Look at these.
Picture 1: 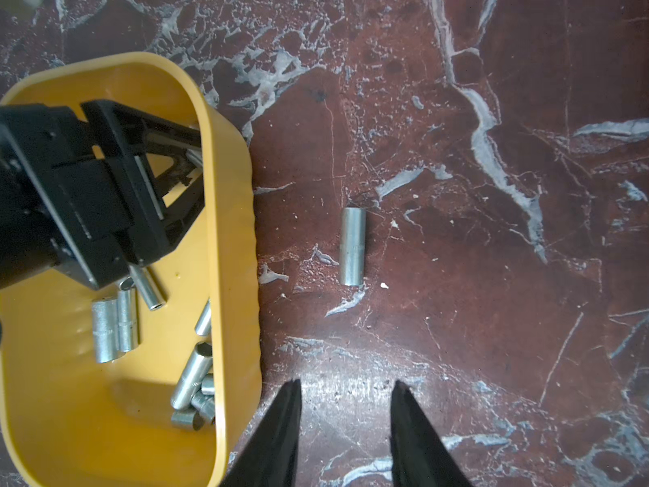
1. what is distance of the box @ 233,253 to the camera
6.5 in
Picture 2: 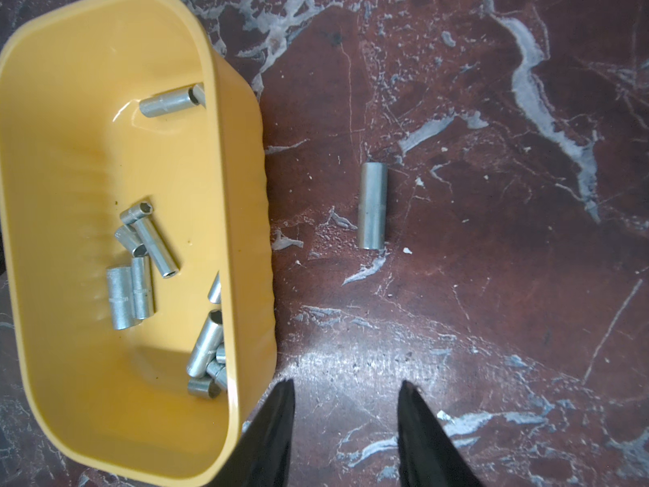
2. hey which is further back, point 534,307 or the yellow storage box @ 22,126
the yellow storage box @ 22,126
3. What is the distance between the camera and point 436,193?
6.4 in
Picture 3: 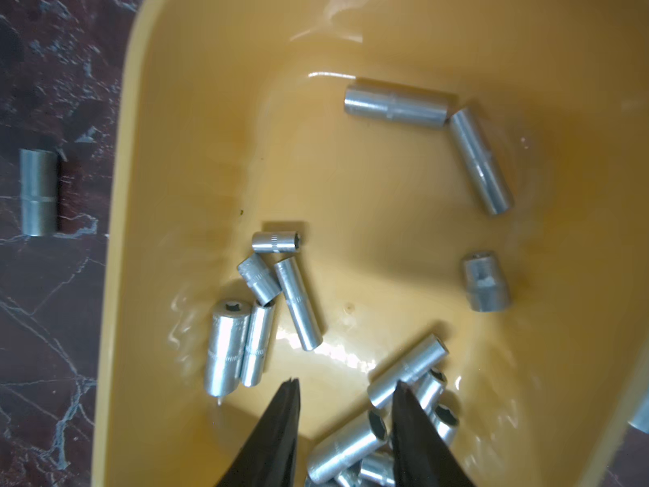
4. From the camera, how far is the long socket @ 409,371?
5.4 in
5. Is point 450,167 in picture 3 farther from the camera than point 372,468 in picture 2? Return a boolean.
false
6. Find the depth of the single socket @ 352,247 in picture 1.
7.0 in
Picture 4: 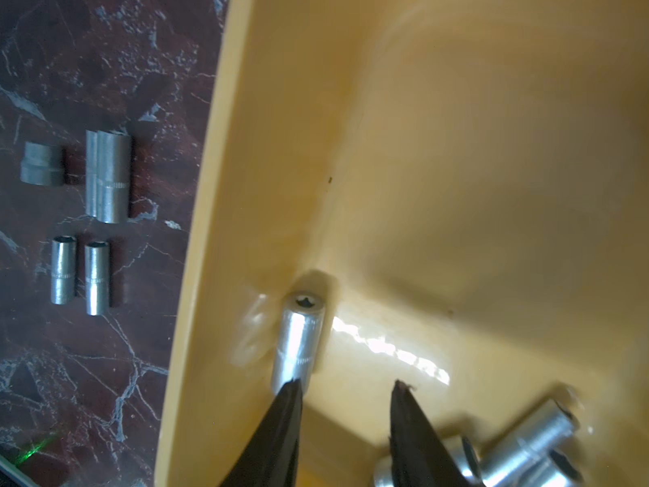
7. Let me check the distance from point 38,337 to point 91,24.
9.0 in
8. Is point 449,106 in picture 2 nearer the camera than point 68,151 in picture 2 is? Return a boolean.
true
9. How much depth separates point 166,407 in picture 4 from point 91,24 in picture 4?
2.5 in
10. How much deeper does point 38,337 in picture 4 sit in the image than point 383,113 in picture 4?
5.1 in
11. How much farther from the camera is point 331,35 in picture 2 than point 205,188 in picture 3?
1.9 in
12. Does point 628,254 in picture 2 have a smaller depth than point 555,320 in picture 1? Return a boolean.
true
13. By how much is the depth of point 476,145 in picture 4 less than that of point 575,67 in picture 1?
2.0 in
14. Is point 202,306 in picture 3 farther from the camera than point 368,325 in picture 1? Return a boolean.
false
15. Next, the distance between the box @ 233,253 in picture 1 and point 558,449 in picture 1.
9.1 in
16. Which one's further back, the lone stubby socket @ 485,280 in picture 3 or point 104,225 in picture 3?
point 104,225 in picture 3
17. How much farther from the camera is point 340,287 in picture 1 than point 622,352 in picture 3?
5.0 in
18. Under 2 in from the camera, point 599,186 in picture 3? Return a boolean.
false
